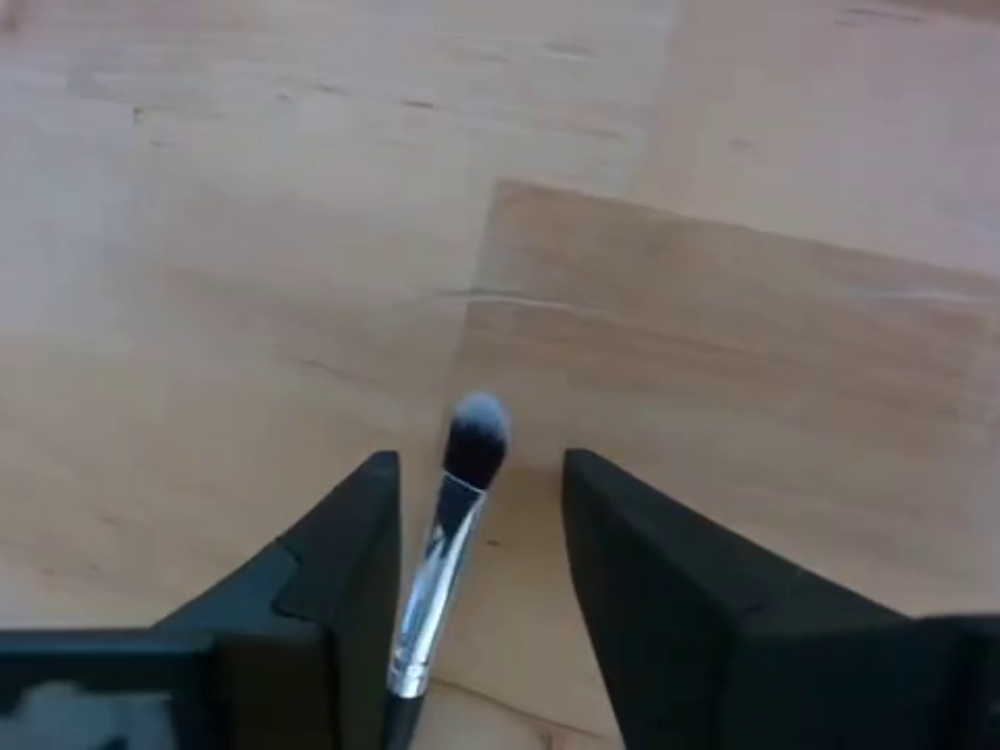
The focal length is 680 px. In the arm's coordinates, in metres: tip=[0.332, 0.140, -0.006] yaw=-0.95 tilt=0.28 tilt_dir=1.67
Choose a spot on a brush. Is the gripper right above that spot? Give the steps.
Brush: at (448, 546)
Going straight down, the gripper lands at: (498, 474)
Error right in the image ≈ -0.008 m
Error up in the image ≈ -0.014 m
Image right, in the arm's axes = (cos(yaw), sin(yaw)) = (cos(-0.95), sin(-0.95)) = (0.582, -0.813)
Image up, in the arm's axes = (-sin(yaw), cos(yaw)) = (0.813, 0.582)
Move = error right × image right + error up × image up = -0.008 × (0.582, -0.813) + (-0.014) × (0.813, 0.582) = (-0.016, -0.002) m
Goal = tip + move = (0.332, 0.140) + (-0.016, -0.002) = (0.316, 0.138) m
Distance to move = √((-0.016)² + (-0.002)²) = 0.016 m
Lined up (within 0.02 m)? 0.016 < 0.02, so yes
